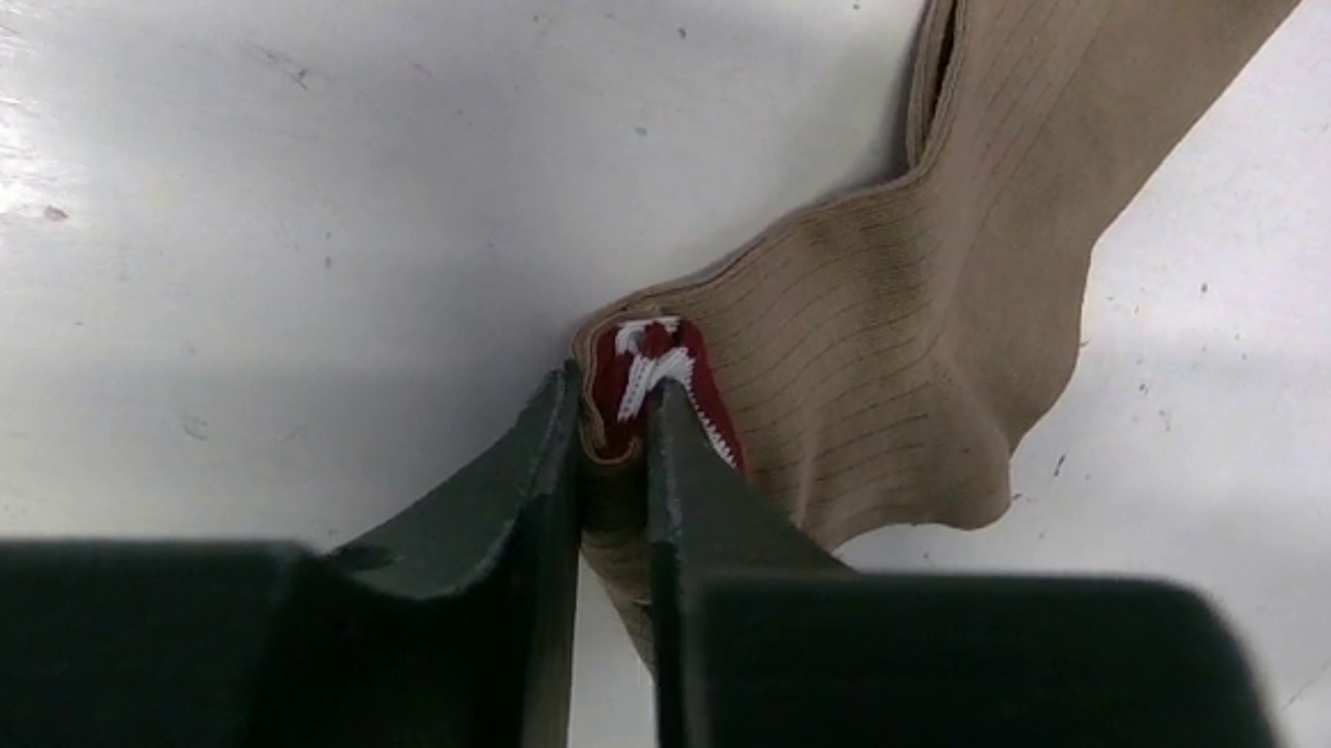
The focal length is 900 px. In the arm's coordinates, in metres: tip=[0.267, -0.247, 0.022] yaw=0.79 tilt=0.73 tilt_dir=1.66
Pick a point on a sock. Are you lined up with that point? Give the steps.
Sock: pixel (1073, 147)
Going straight down, the gripper lands at: (622, 395)
Offset right in the picture ~ 0.113 m
Offset up in the picture ~ 0.031 m
Picture right, in the arm's axes = (cos(yaw), sin(yaw)) = (cos(0.79), sin(0.79)) = (0.704, 0.710)
Picture up, in the arm's axes = (-sin(yaw), cos(yaw)) = (-0.710, 0.704)
Move = offset right * picture right + offset up * picture up = 0.113 * (0.704, 0.710) + 0.031 * (-0.710, 0.704) = (0.058, 0.102) m
New position = tip + move = (0.267, -0.247) + (0.058, 0.102) = (0.325, -0.145) m
Distance to move = sqrt(0.058**2 + 0.102**2) = 0.117 m
Lined up (within 0.02 m)? 0.117 >= 0.02, so no
